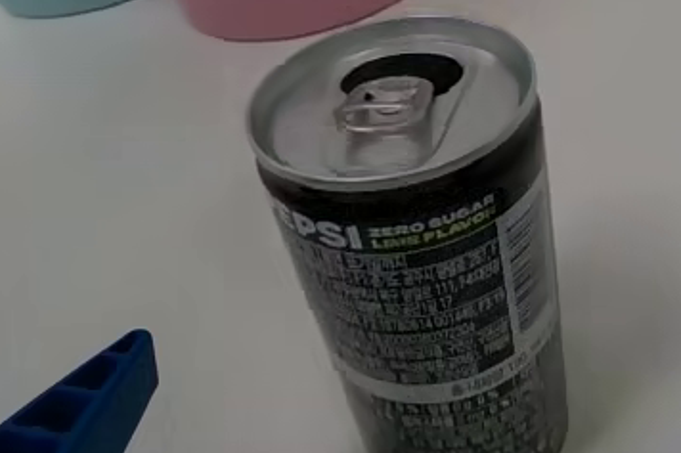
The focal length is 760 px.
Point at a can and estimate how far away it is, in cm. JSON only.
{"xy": [414, 258], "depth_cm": 12.4}
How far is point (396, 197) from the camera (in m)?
0.118
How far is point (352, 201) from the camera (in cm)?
11.9
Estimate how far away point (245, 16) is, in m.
0.381
